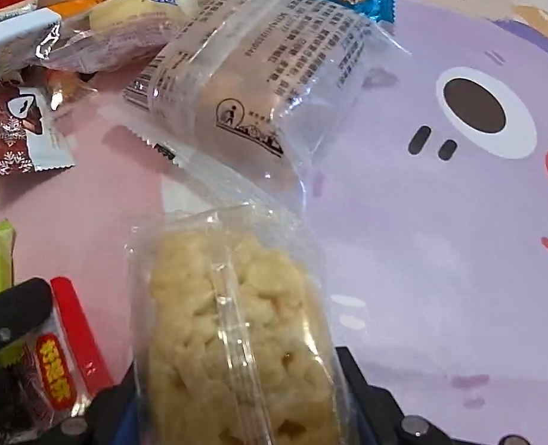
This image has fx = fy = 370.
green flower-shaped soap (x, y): not in view
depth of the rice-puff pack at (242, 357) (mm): 86
